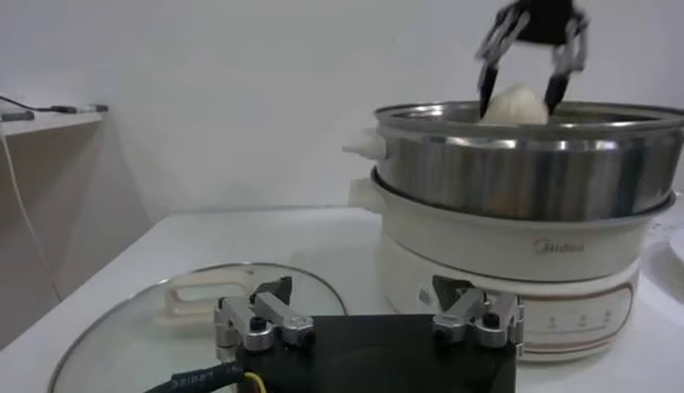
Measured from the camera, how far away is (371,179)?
1.287ft

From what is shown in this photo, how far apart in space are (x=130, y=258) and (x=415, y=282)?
1.478 ft

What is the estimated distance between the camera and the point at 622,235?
0.276 m

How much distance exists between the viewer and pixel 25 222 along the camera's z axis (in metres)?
0.741

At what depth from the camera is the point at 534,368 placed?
0.321 meters

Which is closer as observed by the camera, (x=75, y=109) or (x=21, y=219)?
(x=75, y=109)

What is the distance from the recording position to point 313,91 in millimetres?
665

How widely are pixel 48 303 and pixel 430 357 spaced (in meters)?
1.003

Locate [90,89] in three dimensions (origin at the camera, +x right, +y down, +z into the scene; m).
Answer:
(-0.482, -0.209, 0.656)

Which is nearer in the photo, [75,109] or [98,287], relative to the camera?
[98,287]

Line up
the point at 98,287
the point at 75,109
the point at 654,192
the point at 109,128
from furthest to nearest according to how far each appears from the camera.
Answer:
the point at 109,128
the point at 75,109
the point at 98,287
the point at 654,192

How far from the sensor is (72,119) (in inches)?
23.25

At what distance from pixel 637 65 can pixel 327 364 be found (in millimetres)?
826

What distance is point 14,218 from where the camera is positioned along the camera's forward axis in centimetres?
73.8

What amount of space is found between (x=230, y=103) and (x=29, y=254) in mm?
576

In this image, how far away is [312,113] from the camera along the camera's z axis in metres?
0.679

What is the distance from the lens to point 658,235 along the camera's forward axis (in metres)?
0.568

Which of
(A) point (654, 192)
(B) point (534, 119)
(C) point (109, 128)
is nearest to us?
(A) point (654, 192)

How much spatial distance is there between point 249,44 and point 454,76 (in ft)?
1.262

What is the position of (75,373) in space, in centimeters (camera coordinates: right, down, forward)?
(-25.7, 16.5, 33.0)

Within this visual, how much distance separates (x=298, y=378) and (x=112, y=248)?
0.810 m

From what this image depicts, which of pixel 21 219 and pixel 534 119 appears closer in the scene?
pixel 534 119

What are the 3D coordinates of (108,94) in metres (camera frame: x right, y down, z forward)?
(-0.450, -0.200, 0.659)
